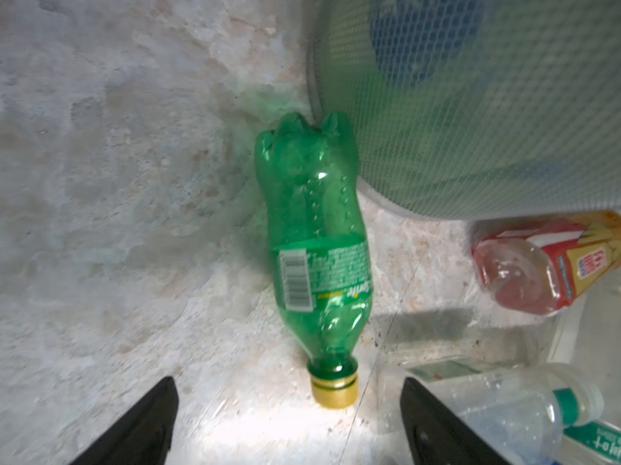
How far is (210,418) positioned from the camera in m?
0.16

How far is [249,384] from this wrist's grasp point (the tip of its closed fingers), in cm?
9.9

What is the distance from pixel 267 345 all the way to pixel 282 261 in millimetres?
72

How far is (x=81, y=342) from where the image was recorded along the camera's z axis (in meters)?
0.14

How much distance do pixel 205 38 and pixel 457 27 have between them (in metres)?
0.16

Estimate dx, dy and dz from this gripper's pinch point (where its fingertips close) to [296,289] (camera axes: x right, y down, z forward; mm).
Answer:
(1, -25, 47)

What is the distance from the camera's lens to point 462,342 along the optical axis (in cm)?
23.4

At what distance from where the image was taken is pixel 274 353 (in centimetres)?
18.1

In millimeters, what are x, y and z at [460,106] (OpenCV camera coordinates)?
(62, -49, 116)

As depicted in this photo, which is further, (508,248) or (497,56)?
(508,248)

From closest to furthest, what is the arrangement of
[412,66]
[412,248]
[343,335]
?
[412,66]
[343,335]
[412,248]

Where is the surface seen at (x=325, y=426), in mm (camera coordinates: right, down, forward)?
(10, 133, 189)

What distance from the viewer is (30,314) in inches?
5.38

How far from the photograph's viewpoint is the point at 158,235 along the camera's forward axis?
0.533ft

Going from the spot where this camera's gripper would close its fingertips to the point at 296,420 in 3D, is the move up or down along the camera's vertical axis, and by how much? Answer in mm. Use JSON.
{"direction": "down", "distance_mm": 72}

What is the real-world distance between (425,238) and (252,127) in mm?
164

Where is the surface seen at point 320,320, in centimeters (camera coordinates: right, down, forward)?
(0.5, 4.4, 13.9)

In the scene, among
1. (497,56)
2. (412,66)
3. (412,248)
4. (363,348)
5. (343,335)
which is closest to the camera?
(497,56)

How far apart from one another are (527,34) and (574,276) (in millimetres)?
180

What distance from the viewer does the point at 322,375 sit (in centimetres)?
15.7

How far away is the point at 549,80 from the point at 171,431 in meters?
0.16

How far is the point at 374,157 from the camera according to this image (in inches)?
6.91

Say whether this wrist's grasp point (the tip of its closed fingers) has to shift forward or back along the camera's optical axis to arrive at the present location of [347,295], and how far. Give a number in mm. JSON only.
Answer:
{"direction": "forward", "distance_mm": 47}

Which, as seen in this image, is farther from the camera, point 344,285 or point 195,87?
point 195,87

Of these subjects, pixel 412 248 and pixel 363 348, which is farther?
pixel 412 248

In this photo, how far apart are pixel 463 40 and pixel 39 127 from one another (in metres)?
0.22

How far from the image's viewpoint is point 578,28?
79 mm
